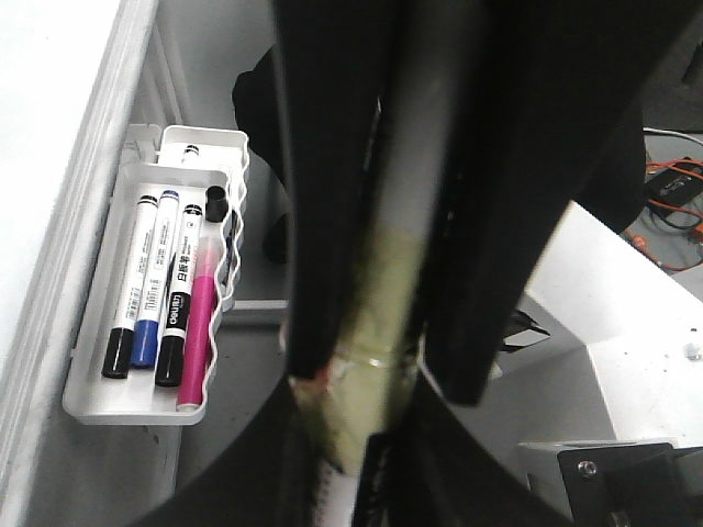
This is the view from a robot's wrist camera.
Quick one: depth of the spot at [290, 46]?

Maybe 6.5 cm.

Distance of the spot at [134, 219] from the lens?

42.3 cm from the camera.

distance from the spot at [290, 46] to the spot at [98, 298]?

Somewhere around 36.2 cm.

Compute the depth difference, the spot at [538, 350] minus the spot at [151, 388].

Around 12.3 cm deeper.

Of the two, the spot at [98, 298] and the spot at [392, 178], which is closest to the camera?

Should be the spot at [392, 178].

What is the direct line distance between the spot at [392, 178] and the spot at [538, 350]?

44.7 cm

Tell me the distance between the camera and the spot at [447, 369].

That's 8.6 cm.

